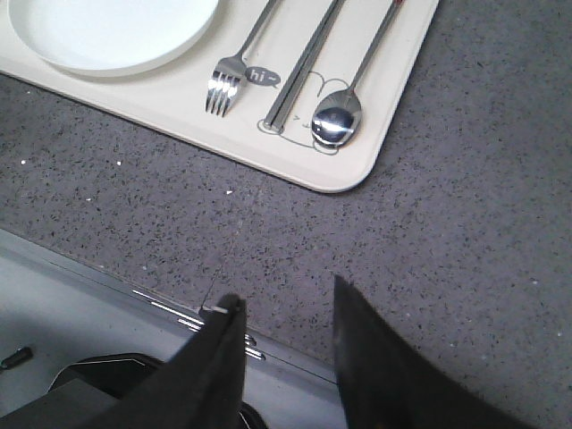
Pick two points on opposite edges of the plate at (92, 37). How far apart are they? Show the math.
Physical size ≈ 14.9 cm
Edges: (19, 38), (199, 38)
Size in pixels = 199 − 19 = 180 px
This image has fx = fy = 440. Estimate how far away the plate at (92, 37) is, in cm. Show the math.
Depth = focal length × physical size ÷ size in pixels = 440 × 14.9 ÷ 180 = 36.4 cm
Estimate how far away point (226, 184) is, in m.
0.33
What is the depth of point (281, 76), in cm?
36.7
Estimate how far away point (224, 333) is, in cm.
9.0
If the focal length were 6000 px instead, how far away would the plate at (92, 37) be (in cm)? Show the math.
Depth = focal length × physical size ÷ size in pixels = 6000 × 14.9 ÷ 180 = 496.7 cm
